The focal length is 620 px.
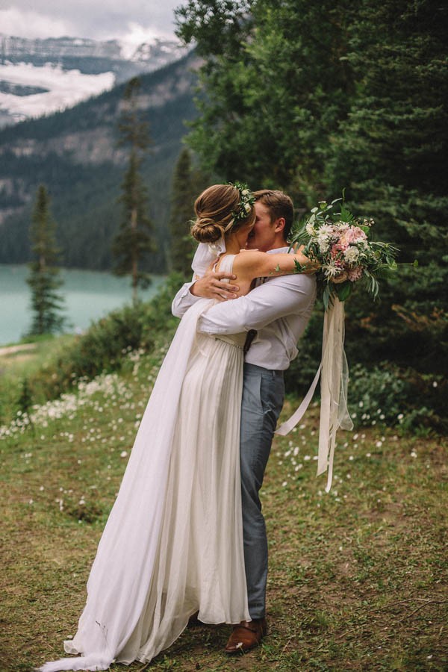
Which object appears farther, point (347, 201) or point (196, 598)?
point (347, 201)

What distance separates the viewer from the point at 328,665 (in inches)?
138

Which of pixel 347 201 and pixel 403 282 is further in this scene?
pixel 347 201

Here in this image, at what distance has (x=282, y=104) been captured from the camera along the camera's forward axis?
11227 mm

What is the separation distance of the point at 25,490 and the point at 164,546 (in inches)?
178

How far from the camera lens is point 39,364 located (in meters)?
19.3

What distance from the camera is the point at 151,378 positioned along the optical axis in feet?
41.3

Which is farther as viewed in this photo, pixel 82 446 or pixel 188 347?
pixel 82 446

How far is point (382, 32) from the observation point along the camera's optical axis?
8.05m

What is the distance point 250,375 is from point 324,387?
0.59 meters

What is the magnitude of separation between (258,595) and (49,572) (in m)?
2.32

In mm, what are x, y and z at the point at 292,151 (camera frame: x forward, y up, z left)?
(11250, 3364, -1249)

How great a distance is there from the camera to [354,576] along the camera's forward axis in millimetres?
4770

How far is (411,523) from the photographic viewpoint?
18.2 feet

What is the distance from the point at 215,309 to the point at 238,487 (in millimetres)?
1049

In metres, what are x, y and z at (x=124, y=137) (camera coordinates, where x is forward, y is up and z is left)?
(39.78, 12.81, 6.44)

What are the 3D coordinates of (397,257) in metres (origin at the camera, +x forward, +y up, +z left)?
(8.09, 1.02, -2.28)

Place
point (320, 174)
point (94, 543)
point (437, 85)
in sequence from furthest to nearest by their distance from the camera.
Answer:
1. point (320, 174)
2. point (437, 85)
3. point (94, 543)

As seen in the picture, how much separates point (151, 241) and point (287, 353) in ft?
122

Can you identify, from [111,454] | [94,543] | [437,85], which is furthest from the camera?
[111,454]

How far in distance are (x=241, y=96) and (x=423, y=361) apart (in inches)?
302

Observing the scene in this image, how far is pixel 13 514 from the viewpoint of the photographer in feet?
21.8

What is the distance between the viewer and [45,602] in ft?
15.0
